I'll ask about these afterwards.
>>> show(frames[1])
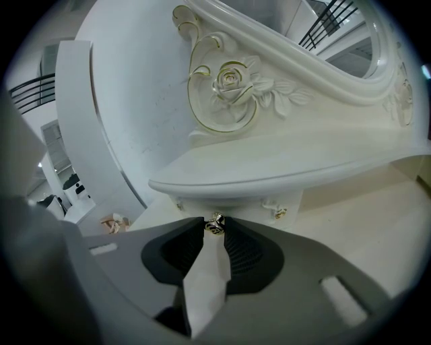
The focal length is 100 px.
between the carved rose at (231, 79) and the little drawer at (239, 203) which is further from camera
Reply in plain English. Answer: Farther: the carved rose
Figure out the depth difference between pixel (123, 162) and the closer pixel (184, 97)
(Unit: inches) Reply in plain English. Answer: Pixel (123, 162) is farther by 10.3 inches.
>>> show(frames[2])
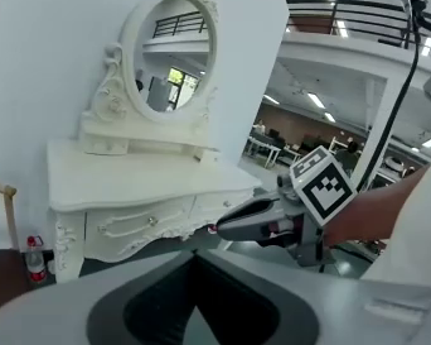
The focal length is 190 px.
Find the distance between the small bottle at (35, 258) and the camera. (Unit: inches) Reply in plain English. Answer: 26.7 inches or so.
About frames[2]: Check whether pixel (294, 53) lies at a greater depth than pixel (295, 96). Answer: No.
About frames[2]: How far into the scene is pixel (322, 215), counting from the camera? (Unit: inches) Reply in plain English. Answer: Close to 8.7 inches.
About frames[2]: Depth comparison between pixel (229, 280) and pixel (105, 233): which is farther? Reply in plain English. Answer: Pixel (105, 233), it's more distant.
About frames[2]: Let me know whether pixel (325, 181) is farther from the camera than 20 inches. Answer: No.
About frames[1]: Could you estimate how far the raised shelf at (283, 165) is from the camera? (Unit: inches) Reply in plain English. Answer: The depth is 3.1 inches.
